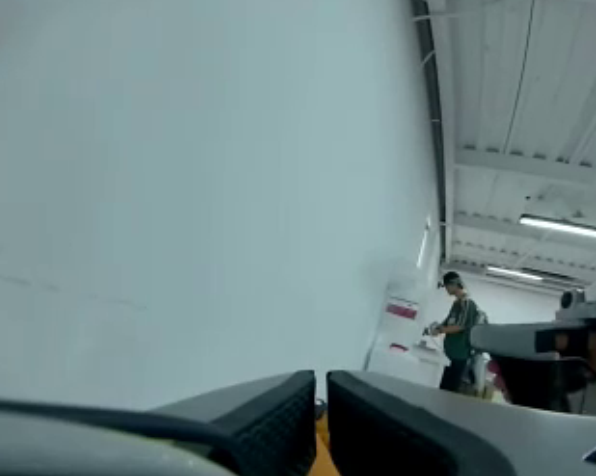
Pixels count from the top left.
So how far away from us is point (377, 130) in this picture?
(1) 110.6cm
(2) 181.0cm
1
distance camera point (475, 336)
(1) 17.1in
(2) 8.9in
2
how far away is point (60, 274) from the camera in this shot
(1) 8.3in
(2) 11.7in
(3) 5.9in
2
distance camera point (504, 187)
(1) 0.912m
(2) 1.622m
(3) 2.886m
3
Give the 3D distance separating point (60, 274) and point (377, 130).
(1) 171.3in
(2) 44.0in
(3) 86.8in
2
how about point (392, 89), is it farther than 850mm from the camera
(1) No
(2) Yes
2
